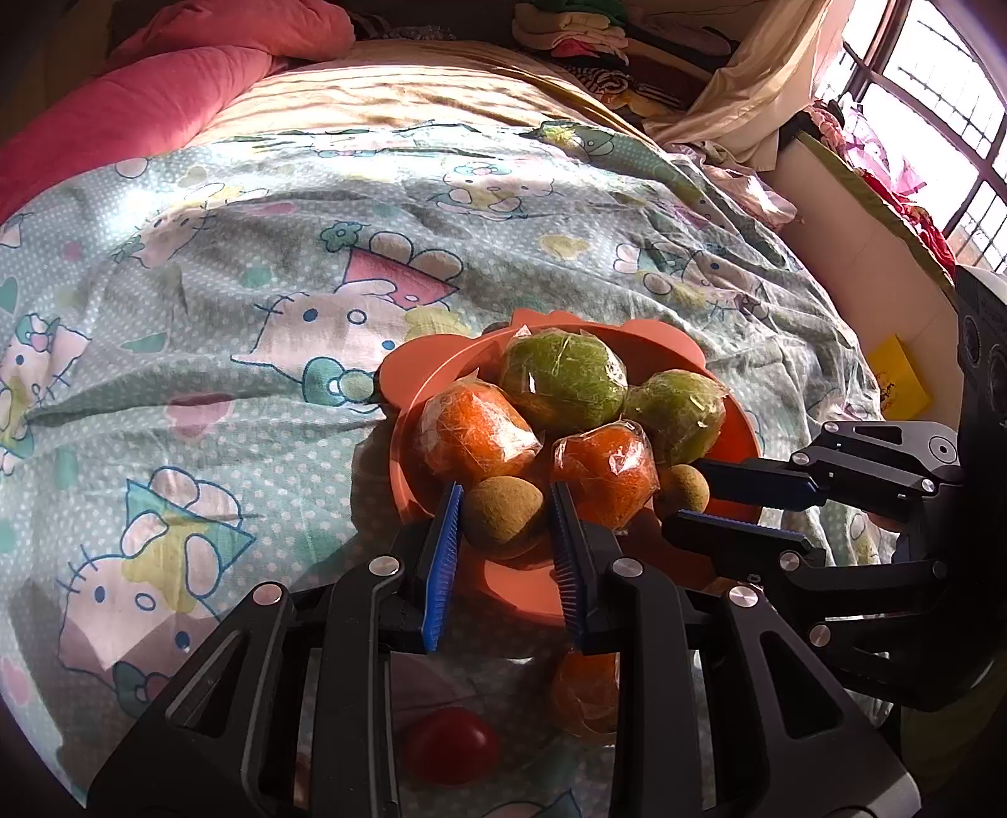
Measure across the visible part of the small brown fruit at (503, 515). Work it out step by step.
True size ≈ 2.5 cm
Opposite edges: (491, 478), (518, 557)
Size in the image = √((518 − 491)² + (557 − 478)²) = 83 px
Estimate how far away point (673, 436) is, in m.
0.139
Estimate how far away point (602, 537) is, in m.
0.091
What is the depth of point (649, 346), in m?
0.185
